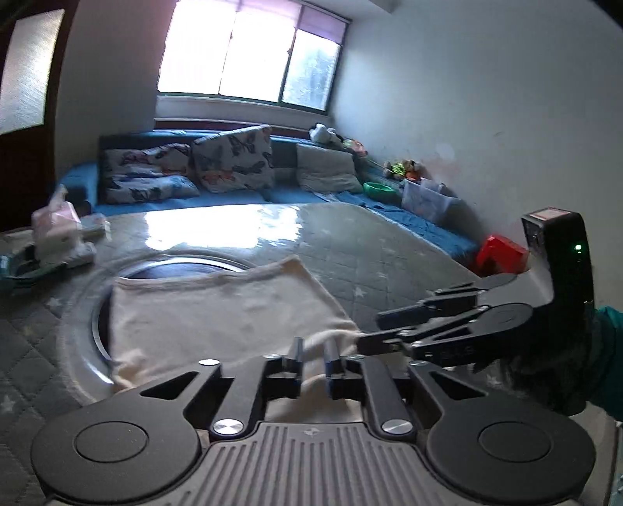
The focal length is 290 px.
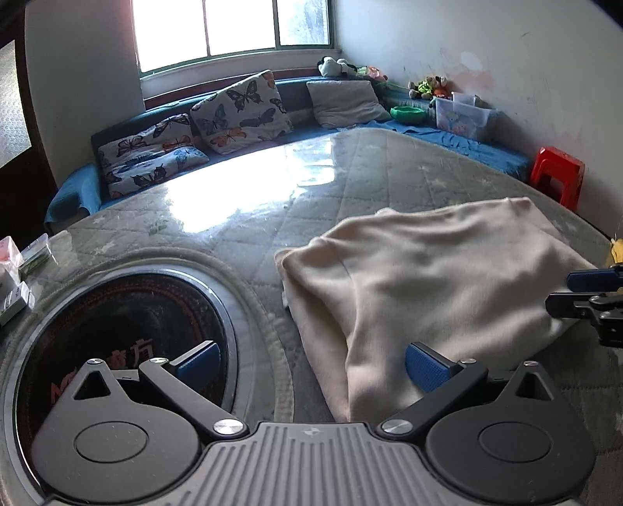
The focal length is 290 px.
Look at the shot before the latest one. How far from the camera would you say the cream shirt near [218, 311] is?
341 mm
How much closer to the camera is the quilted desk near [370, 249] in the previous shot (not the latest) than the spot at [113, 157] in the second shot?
724 mm
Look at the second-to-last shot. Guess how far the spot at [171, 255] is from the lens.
429 mm
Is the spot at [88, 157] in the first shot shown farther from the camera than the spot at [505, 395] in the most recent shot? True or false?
True
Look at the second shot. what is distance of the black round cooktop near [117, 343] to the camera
196 mm
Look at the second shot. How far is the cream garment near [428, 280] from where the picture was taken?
190 mm
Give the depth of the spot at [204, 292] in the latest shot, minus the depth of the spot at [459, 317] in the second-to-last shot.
41 mm
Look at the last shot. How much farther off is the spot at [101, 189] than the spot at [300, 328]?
1063 mm
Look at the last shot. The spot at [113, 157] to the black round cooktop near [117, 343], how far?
1718 mm
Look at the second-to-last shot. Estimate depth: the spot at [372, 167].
2671 mm
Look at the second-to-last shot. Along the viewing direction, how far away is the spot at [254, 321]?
341 mm
